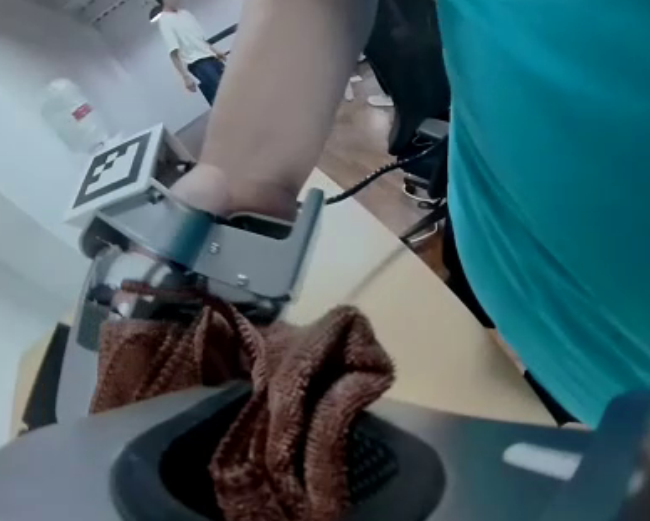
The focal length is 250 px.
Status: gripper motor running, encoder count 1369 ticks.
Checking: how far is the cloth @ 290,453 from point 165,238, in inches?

Approximately 4.0 inches.

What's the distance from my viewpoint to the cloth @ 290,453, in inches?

Approximately 2.9 inches.

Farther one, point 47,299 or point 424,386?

Point 47,299.

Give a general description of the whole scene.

An arm wearing a grey gripper device reaches over a light-coloured table, with a crumpled brown cloth at the gripper in the foreground. Someone in teal clothing is close by on the right. In the background, another person in a white top stands near a pale wall, and there is a wooden-looking floor.

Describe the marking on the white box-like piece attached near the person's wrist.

It has a black square marker with a blocky black-and-white pattern inside.

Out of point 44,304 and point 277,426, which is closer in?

Point 277,426.

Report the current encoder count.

The encoder count is 1369 ticks.

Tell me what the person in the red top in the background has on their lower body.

The top is white; dark blue trousers.

